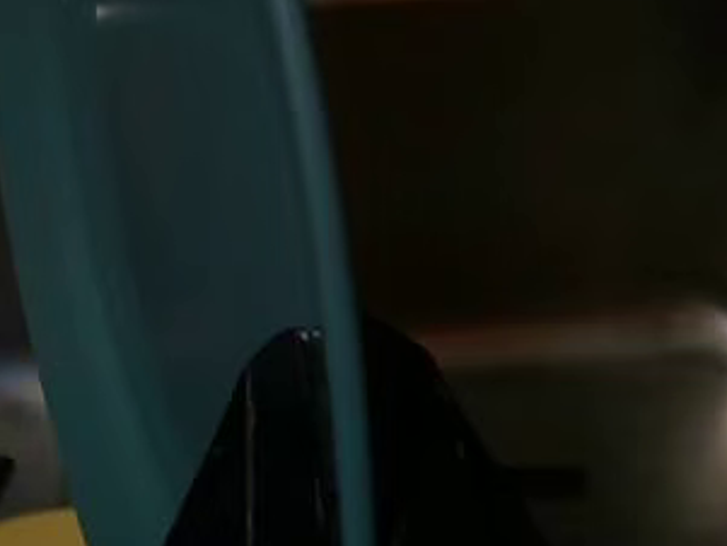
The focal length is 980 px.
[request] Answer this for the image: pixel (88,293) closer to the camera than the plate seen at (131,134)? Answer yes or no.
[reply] no
